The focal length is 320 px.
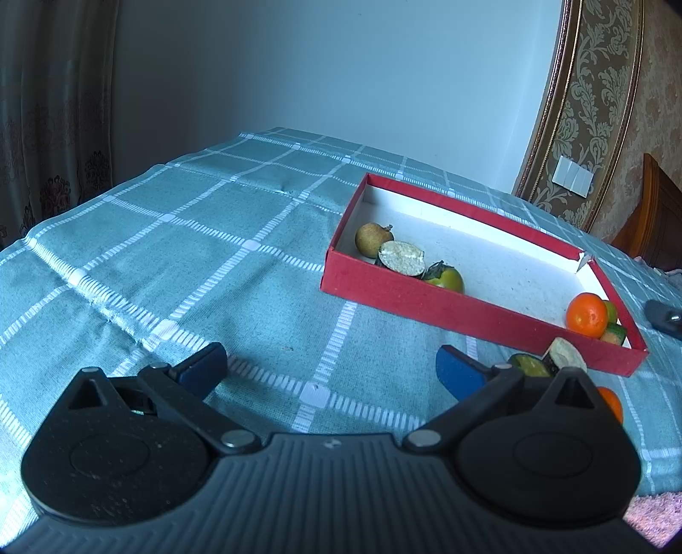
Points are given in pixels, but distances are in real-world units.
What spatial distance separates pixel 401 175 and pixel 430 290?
1.164 feet

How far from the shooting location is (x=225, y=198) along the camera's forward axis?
309 mm

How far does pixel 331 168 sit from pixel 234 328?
13.46 inches

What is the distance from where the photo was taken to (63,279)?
166 millimetres

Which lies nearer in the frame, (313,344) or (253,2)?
(313,344)

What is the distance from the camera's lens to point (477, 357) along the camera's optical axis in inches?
7.59

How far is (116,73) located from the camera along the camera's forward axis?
2.111ft

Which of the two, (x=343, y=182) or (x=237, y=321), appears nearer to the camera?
(x=237, y=321)

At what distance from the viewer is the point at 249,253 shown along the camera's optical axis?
0.240 meters

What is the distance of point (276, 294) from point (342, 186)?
0.761 ft

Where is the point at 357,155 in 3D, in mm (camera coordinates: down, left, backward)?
(-214, -49, -568)

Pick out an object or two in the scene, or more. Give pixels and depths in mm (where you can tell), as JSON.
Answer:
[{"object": "green persimmon-like fruit", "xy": [446, 277], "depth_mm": 202}, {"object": "pink cloth", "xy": [648, 512]}, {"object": "wooden chair", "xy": [652, 222]}, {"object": "orange", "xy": [610, 403]}, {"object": "brown fruit", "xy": [373, 239]}, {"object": "red box", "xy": [469, 315], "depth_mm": 195}]

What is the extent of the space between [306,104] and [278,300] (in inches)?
28.29

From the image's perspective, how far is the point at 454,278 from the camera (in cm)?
20.3

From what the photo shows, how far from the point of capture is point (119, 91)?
0.678 meters

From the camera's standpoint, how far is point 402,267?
0.676 ft

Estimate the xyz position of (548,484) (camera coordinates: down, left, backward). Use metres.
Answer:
(0.040, -0.041, -0.038)
